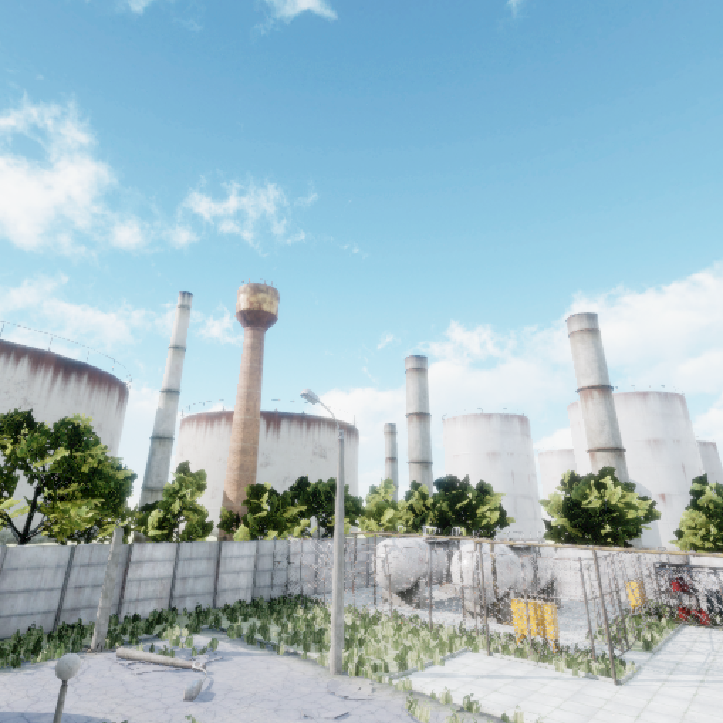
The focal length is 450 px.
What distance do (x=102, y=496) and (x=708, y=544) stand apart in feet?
133

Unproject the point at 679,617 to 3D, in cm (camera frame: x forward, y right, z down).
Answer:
(2942, 1894, 1531)

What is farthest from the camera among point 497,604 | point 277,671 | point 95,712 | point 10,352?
point 10,352

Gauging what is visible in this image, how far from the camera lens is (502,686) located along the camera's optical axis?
55.5ft

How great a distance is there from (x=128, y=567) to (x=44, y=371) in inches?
2634

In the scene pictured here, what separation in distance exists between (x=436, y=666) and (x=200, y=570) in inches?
600

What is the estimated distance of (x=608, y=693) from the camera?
16746mm

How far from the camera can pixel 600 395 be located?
3257 inches

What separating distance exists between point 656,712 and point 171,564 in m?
22.7

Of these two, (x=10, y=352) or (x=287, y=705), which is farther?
(x=10, y=352)

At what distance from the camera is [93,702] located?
45.3 ft

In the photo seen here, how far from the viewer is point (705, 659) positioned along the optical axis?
21.5 metres

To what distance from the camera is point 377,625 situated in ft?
82.2

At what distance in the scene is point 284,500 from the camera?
3551 cm

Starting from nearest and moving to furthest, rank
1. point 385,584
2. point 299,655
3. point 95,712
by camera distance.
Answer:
point 95,712, point 299,655, point 385,584

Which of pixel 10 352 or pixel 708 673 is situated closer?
pixel 708 673

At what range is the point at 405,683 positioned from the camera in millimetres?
16138

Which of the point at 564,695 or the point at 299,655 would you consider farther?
the point at 299,655

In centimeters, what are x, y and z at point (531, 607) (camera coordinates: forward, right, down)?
(2140, 748, 1093)

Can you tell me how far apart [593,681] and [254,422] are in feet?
197

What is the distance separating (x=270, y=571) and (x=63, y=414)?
6567 centimetres

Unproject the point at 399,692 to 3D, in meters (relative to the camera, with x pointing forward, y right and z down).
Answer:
(15.88, 1.19, 11.03)

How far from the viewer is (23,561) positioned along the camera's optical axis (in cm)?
2046
